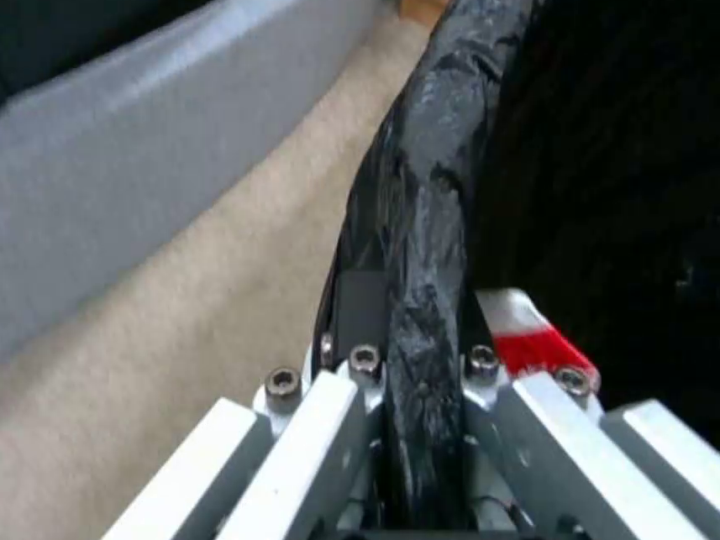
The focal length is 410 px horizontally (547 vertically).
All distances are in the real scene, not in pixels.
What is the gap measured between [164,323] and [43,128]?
194mm

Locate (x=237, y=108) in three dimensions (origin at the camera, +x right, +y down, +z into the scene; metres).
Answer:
(-0.156, -0.155, 0.521)

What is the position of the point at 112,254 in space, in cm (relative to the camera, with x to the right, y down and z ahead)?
(-28.8, -1.3, 47.4)

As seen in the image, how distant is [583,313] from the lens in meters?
0.23

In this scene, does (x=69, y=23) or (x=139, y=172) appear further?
(x=139, y=172)

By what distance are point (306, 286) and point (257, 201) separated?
0.13m

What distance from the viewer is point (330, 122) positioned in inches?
26.71

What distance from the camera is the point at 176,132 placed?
461mm

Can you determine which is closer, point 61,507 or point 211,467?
point 211,467

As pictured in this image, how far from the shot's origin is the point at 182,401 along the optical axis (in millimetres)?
444

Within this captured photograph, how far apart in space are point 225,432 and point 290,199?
53.1cm

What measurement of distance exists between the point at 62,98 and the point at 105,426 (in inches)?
9.65

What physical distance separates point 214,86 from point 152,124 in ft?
0.26

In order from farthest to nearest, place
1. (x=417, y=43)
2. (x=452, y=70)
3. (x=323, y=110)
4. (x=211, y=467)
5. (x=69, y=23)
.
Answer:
(x=417, y=43) > (x=323, y=110) > (x=69, y=23) > (x=452, y=70) > (x=211, y=467)

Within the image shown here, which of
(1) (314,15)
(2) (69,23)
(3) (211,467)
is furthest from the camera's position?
(1) (314,15)

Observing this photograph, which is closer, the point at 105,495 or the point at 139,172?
the point at 105,495

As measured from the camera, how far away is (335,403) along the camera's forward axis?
8.0cm

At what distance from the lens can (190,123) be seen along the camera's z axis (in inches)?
18.56

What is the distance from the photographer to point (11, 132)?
13.75 inches

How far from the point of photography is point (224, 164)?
55.0 centimetres

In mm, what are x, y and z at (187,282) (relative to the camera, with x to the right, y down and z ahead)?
(-214, 12, 511)

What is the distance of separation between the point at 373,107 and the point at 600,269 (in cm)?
54.4

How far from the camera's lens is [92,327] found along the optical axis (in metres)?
0.47
